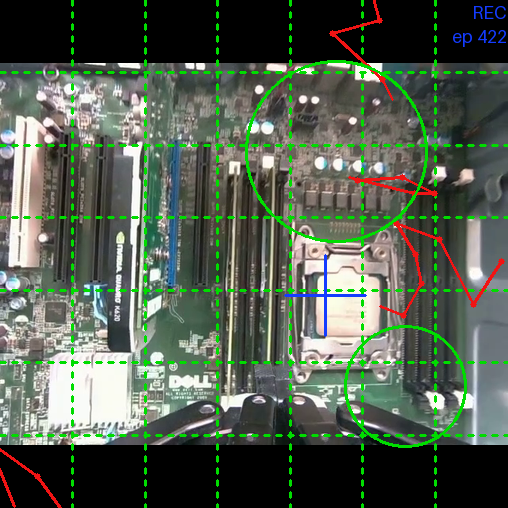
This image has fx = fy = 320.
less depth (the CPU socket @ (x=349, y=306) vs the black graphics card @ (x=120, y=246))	the black graphics card
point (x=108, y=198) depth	7.6 inches
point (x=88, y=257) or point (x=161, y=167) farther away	point (x=88, y=257)
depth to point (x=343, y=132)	8.4 inches
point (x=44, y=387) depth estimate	7.4 inches
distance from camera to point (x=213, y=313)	7.9 inches
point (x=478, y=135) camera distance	8.5 inches
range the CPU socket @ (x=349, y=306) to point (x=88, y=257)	6.6 inches
